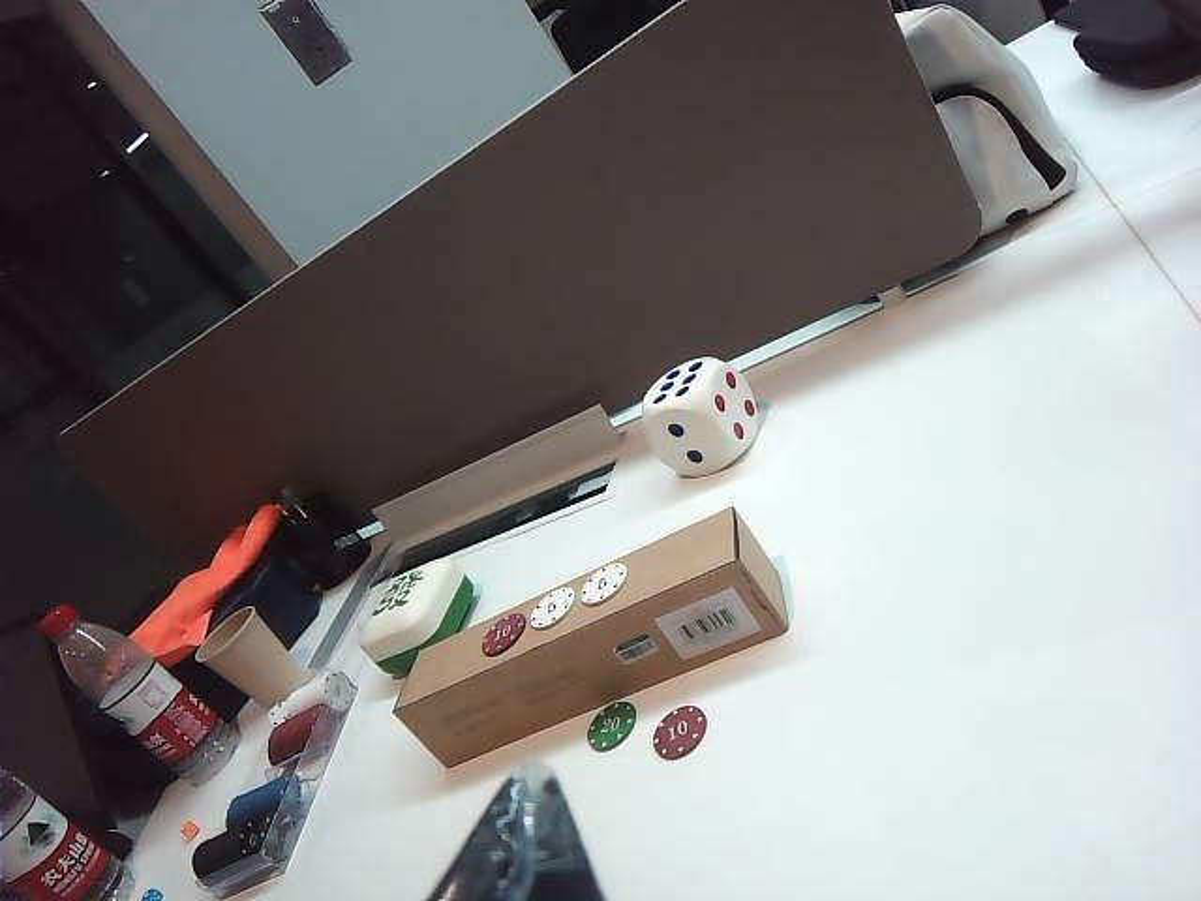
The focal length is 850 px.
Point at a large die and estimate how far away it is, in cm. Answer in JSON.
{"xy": [699, 415], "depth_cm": 74.8}
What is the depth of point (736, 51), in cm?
73.5
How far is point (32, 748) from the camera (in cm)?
86.3
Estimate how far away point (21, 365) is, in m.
2.917
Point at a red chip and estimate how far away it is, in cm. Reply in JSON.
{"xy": [503, 637], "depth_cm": 62.3}
